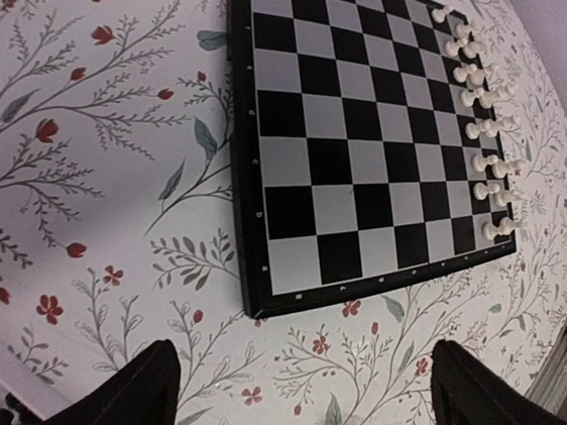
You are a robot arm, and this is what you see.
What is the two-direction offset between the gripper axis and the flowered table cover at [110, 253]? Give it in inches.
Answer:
left: 4.4 inches, down: 0.8 inches
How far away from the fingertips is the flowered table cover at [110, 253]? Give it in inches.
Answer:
5.4 inches
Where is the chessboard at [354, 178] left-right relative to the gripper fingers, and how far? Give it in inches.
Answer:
right: 1.3 inches
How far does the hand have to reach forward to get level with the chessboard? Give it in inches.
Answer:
5.9 inches
